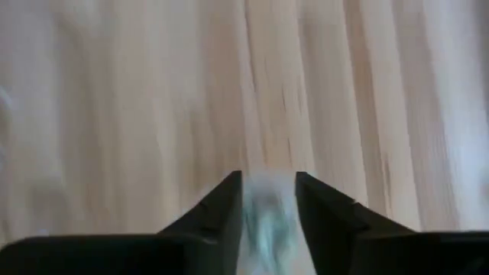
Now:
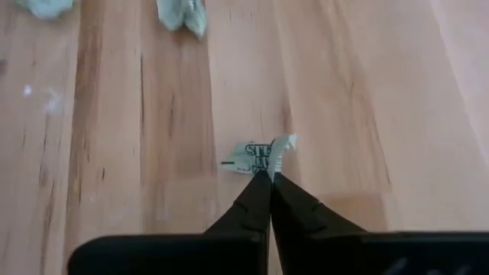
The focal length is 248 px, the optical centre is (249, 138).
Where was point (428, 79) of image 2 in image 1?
out of view
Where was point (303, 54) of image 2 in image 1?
out of view
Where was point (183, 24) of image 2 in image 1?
out of view
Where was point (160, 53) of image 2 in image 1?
out of view
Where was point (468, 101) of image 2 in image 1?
out of view
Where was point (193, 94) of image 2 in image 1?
out of view
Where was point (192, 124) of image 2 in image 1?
out of view
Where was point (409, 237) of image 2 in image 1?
on the gripper
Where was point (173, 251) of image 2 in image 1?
on the gripper
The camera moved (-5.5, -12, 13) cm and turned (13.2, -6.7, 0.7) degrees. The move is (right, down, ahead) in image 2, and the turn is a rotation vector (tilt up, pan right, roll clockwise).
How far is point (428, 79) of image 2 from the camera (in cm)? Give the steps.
Same point in image 1: out of view, so can't triangulate
Estimated depth ≈ 13.6 cm
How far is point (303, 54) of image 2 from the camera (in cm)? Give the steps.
Same point in image 1: out of view, so can't triangulate
Estimated depth ≈ 14.8 cm
